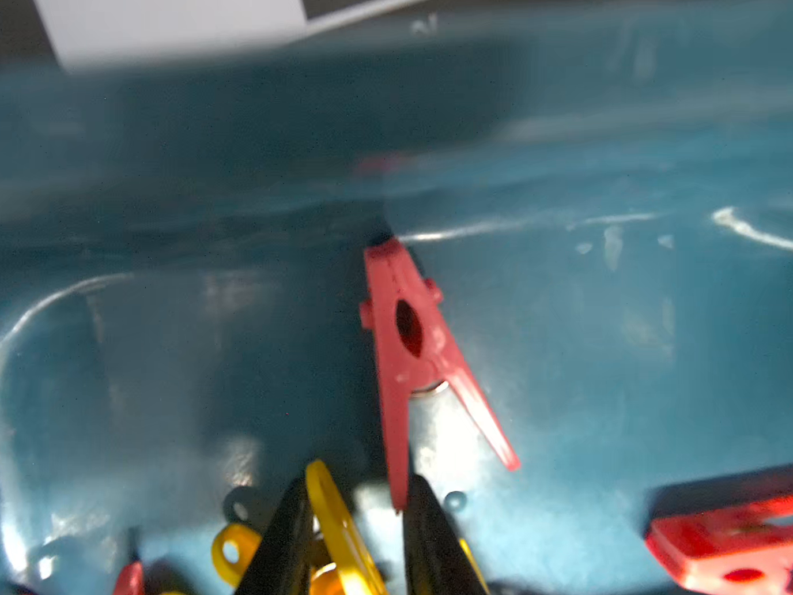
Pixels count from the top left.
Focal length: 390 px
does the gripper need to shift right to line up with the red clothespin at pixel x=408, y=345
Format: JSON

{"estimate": true}

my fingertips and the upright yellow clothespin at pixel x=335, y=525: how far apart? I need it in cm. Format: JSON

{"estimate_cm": 1.0}

